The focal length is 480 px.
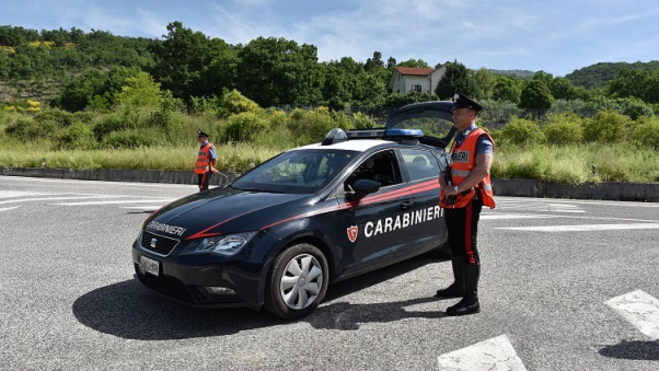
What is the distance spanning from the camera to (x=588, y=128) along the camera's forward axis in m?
23.9

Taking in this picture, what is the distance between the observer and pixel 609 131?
2306cm

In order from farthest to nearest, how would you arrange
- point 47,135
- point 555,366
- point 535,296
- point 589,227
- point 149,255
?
1. point 47,135
2. point 589,227
3. point 535,296
4. point 149,255
5. point 555,366

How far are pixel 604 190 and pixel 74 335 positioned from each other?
13.8m

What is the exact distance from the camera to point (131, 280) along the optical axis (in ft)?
16.9

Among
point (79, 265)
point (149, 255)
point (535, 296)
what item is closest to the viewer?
point (149, 255)

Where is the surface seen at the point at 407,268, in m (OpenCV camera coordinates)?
(0.92, 0.98, 5.69)

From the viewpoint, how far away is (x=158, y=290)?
13.0ft

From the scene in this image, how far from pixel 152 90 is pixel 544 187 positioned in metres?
60.1

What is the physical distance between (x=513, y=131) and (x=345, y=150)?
69.9 feet

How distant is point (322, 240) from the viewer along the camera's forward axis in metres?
4.09

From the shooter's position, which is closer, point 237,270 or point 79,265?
point 237,270

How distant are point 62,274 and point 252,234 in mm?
2973

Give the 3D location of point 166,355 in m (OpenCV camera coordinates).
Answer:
(-1.14, 1.18, 3.36)

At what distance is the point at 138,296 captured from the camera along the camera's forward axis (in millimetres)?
4625

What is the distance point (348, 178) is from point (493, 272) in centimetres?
225

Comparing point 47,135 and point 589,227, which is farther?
point 47,135

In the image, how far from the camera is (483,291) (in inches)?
192

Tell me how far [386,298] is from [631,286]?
102 inches

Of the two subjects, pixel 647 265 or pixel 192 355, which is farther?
pixel 647 265

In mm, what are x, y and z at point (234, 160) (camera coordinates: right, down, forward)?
(-3598, -953, 18188)

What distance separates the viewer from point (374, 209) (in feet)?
15.1

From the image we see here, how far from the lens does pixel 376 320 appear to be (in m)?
4.05
